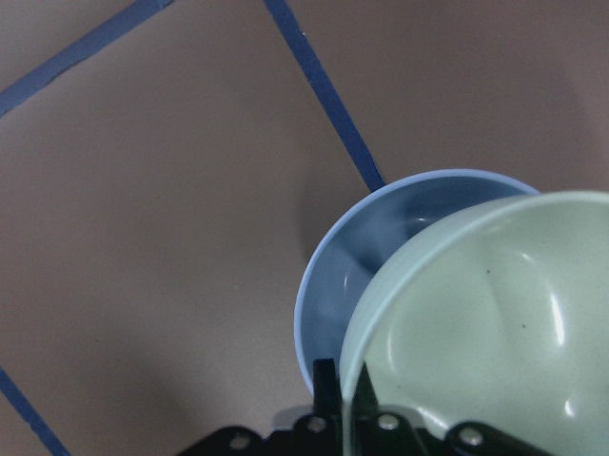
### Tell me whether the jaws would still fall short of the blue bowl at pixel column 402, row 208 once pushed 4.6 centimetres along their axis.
yes

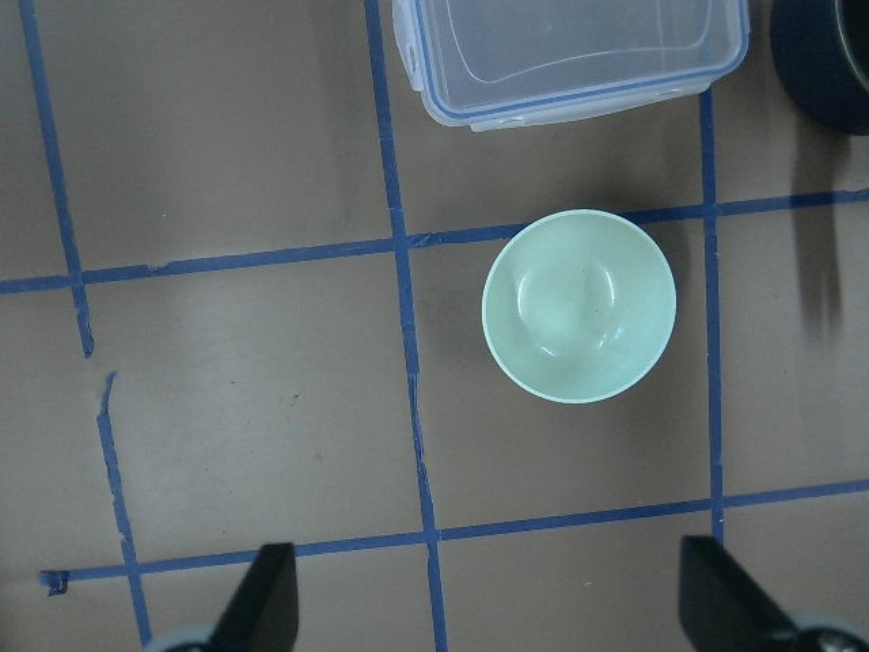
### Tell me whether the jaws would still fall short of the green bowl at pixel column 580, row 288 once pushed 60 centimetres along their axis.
no

